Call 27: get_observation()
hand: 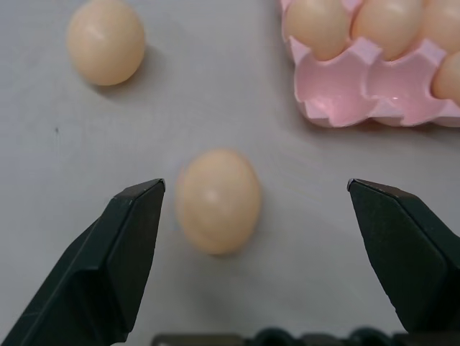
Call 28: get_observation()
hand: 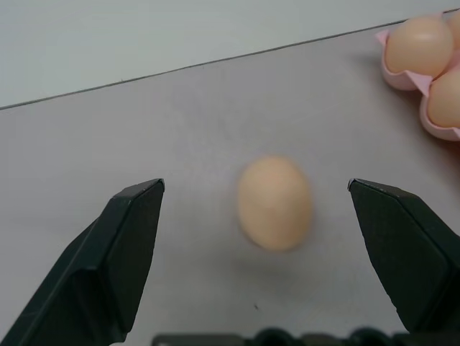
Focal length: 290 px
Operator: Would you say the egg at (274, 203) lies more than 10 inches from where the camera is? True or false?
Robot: False
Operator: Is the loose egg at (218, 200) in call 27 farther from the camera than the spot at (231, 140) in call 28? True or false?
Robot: False
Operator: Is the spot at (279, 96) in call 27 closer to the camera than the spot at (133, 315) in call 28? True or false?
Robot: False
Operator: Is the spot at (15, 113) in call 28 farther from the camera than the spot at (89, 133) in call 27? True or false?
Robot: True
